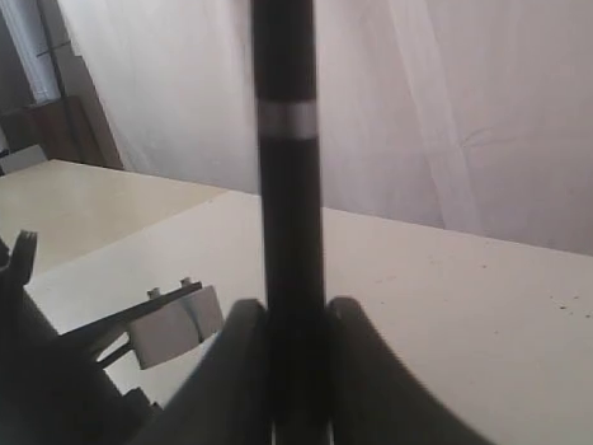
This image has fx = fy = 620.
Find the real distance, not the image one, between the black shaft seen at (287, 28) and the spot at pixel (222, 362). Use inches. Best guess: 2.0 inches.
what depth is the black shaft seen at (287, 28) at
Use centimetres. The camera is 8.7 centimetres from the black shaft seen at (287, 28).
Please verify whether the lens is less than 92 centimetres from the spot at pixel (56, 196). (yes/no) No
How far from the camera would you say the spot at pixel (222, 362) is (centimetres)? The depth is 9.4 centimetres.
